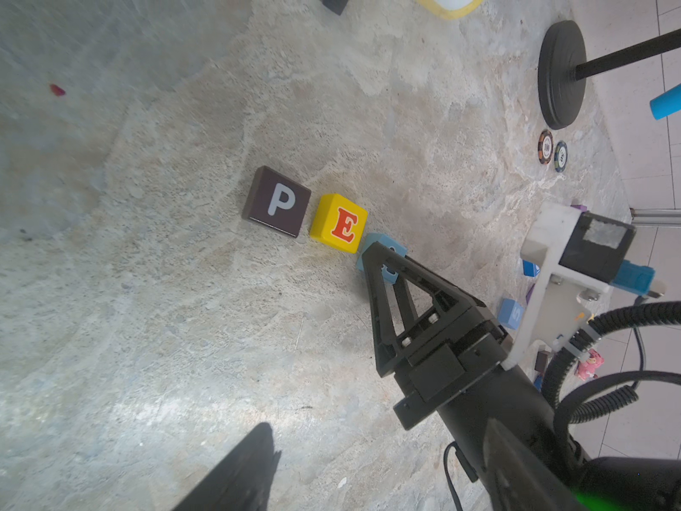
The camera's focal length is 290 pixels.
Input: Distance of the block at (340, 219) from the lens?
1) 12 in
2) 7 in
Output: 2)
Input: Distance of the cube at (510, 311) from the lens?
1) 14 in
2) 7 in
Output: 1)
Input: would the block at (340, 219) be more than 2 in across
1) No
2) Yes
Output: 1)
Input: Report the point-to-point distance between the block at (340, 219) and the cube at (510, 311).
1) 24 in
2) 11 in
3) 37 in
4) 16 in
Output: 2)
